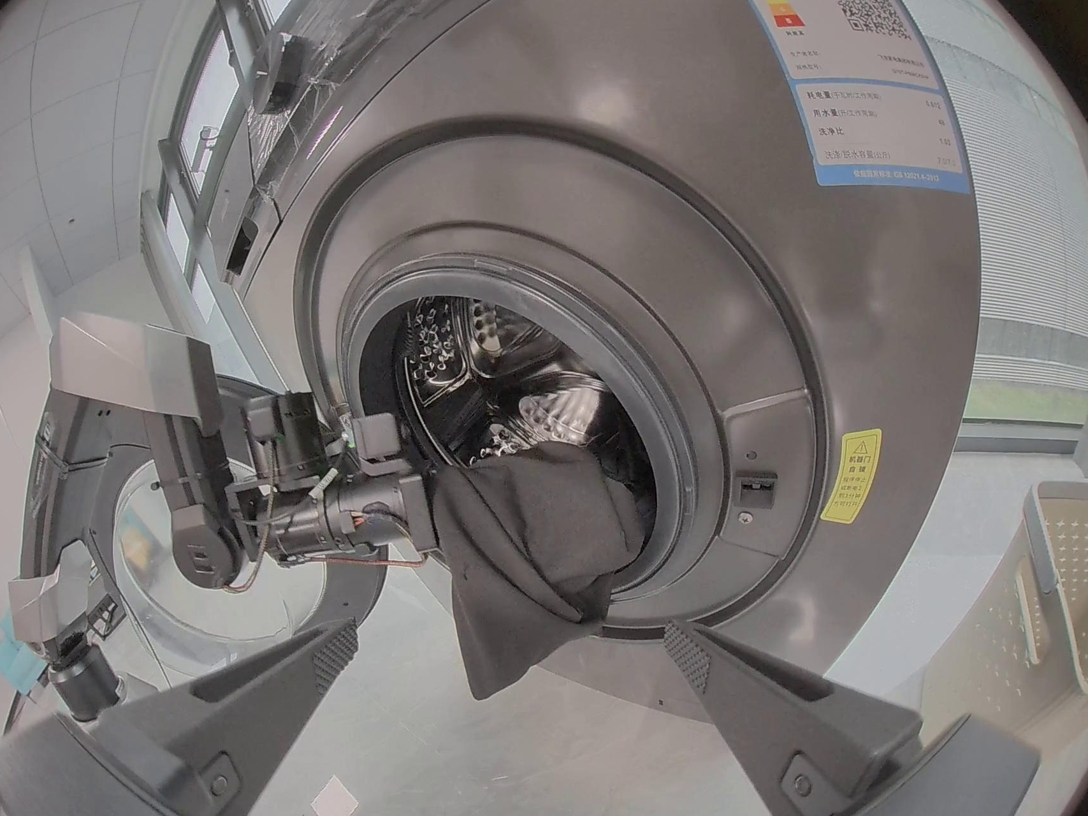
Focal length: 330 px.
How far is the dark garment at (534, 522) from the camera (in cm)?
21.5
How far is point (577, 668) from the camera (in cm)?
44.3
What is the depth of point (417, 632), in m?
0.699
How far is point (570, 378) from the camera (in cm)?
49.9
